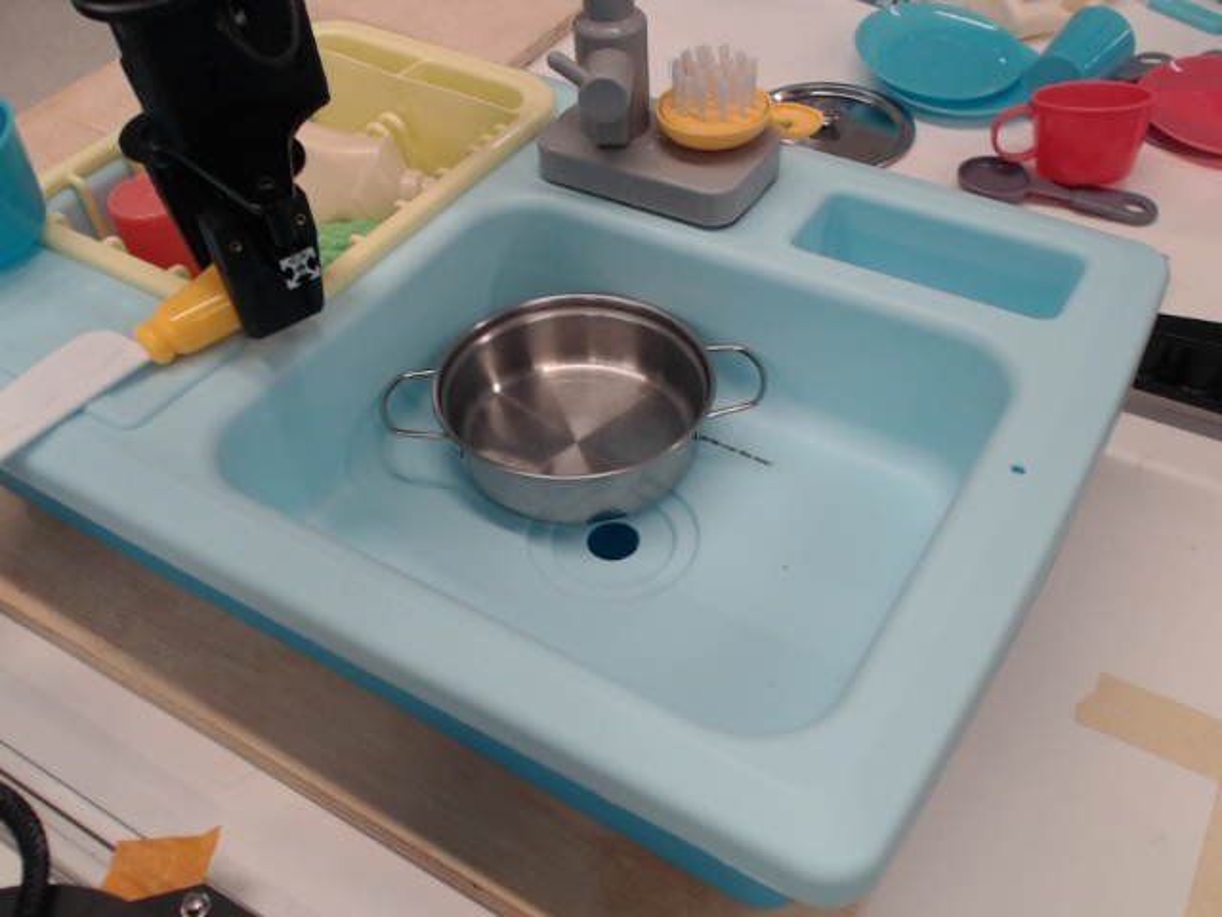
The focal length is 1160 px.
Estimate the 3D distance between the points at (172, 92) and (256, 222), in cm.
3.9
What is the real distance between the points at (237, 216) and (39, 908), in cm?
18.0
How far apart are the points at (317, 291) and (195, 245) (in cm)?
5.7
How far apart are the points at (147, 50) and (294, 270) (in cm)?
6.5
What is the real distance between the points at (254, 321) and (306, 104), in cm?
6.5
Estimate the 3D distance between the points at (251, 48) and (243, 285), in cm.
6.4
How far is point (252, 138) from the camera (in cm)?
32.1
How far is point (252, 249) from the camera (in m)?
0.324
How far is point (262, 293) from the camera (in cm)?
34.6
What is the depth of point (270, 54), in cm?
31.6
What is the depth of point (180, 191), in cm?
36.4
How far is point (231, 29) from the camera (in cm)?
30.5
